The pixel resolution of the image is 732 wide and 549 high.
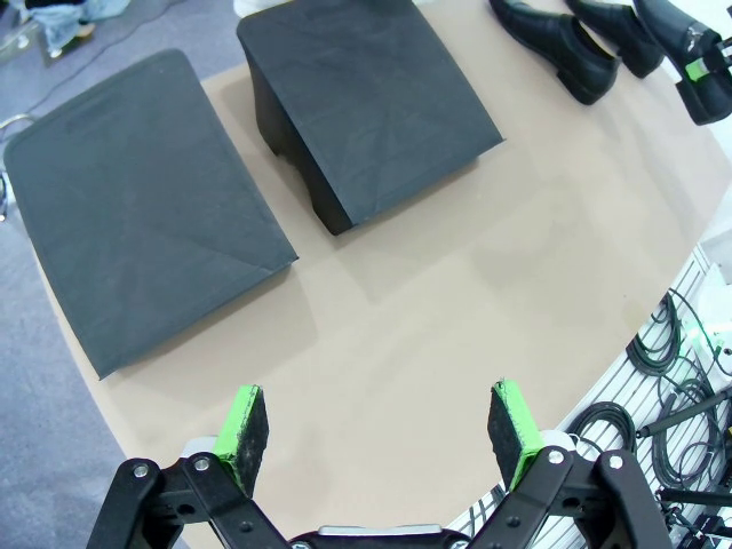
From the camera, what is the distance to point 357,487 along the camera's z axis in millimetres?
377

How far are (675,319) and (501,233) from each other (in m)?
0.514

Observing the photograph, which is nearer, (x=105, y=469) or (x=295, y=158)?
(x=295, y=158)

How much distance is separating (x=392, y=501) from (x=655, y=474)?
22.76 inches

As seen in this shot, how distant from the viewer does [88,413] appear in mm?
1072

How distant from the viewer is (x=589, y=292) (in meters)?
0.481

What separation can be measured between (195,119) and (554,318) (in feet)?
1.469

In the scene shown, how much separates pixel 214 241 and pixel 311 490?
0.254m

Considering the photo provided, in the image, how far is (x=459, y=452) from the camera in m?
0.402

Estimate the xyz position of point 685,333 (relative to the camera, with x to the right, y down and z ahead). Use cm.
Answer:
(66.1, 11.2, 66.5)

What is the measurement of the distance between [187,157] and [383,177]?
188 mm

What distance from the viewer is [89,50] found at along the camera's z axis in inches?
58.66

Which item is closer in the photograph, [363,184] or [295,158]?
[363,184]

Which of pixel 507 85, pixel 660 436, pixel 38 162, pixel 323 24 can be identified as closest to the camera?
pixel 38 162

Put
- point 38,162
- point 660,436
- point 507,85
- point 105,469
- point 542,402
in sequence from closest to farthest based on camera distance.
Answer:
point 38,162, point 542,402, point 507,85, point 660,436, point 105,469

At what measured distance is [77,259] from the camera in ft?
0.988

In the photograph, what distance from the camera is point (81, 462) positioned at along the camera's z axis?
1.022 m

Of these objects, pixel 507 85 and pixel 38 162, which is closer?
pixel 38 162

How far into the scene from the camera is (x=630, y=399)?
2.009ft

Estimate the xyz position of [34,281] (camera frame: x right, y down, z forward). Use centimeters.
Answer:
(-117.9, 1.0, 113.9)

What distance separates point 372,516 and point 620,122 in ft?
2.315

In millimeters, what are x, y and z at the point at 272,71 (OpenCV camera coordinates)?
(-91, -204, 364)

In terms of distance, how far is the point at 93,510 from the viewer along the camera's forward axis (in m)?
0.985
